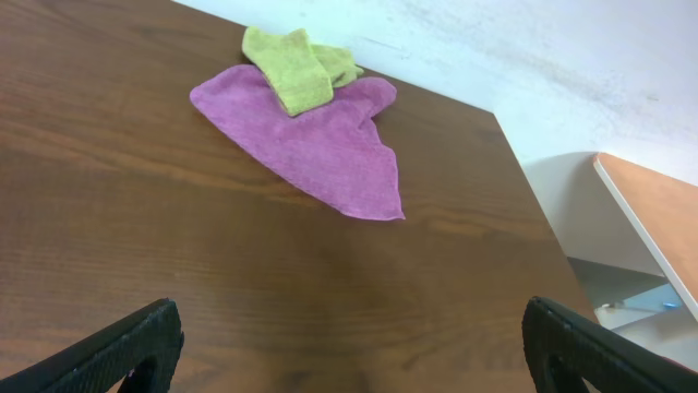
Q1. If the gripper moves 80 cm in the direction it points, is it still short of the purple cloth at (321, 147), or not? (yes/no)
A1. no

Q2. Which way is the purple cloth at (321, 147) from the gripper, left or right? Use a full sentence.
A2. Relative to the end effector, the purple cloth at (321, 147) falls on the left.

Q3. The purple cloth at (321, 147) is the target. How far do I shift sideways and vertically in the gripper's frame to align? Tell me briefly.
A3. Go 3.6 cm left and 6.9 cm down.

